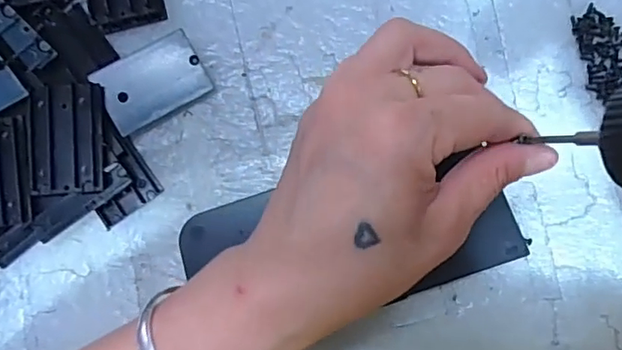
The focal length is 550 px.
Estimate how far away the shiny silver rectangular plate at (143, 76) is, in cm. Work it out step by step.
Edge pixels: (105, 107), (198, 57)
Real size ≈ 5.6 cm
Size in pixels = √((198 - 105)² + (107 - 57)²) = 106 px
Distance = focal length · real size / size in pixels = 550 · 5.6 / 106 = 29.1 cm
